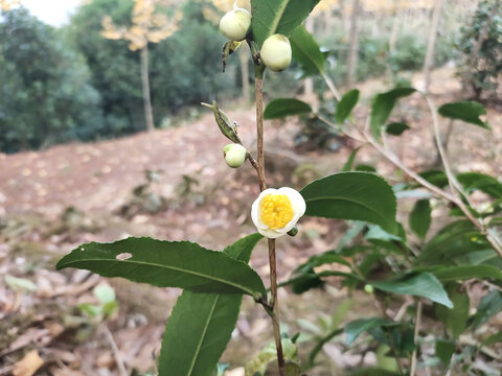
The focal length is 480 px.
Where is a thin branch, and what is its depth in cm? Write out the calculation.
Location: (259, 131)
Opposite edges: (257, 76), (261, 190)
Size in pixels = √((261 − 257)² + (190 − 76)²) = 114 px
Physical size ≈ 5.1 cm
Depth = focal length × physical size / size in pixels = 480 × 5.1 / 114 = 21.5 cm
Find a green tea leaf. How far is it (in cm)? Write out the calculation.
Location: (165, 264)
Opposite edges: (65, 256), (259, 279)
Size in pixels = √((259 − 65)² + (279 − 256)²) = 195 px
Physical size ≈ 9.4 cm
Depth = focal length × physical size / size in pixels = 480 × 9.4 / 195 = 23.1 cm
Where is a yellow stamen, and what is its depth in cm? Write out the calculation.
Location: (275, 211)
Opposite edges: (272, 193), (278, 228)
Size in pixels = √((278 − 272)² + (228 − 193)²) = 36 px
Physical size ≈ 1.6 cm
Depth = focal length × physical size / size in pixels = 480 × 1.6 / 36 = 21.3 cm
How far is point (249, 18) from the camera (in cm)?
22.0
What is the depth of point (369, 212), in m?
0.269
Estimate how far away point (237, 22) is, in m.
0.215
